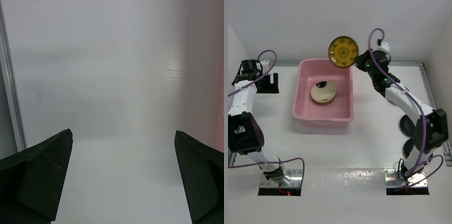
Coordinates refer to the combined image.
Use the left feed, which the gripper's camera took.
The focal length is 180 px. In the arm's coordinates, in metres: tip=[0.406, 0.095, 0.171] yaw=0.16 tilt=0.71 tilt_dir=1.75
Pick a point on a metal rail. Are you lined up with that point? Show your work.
Metal rail: at (9, 88)
Where the gripper would land, going straight down: (129, 108)
Gap right in the image ≈ -0.201 m
Gap up in the image ≈ 0.034 m
Image right, in the arm's axes = (cos(yaw), sin(yaw)) = (cos(0.16), sin(0.16)) = (0.987, 0.159)
Image up, in the arm's axes = (-sin(yaw), cos(yaw)) = (-0.159, 0.987)
Move = gap right * image right + gap up * image up = -0.201 * (0.987, 0.159) + 0.034 * (-0.159, 0.987) = (-0.204, 0.002) m
Target = tip + move = (0.406, 0.095) + (-0.204, 0.002) = (0.202, 0.097) m
Distance to move = sqrt((-0.204)^2 + 0.002^2) = 0.204 m
Lined up (within 0.02 m)? 0.204 >= 0.02, so no
